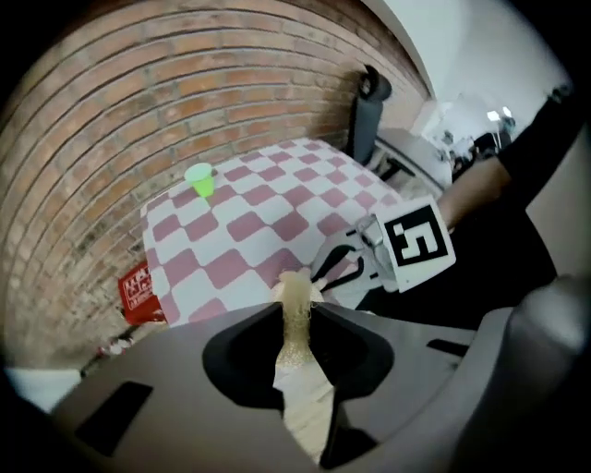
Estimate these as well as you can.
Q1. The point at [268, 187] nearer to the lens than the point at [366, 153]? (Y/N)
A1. Y

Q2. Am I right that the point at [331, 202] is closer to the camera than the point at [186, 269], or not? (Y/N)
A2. N

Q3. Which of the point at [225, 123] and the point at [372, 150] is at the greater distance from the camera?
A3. the point at [372, 150]

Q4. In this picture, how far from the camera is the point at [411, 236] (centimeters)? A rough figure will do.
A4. about 12 centimetres

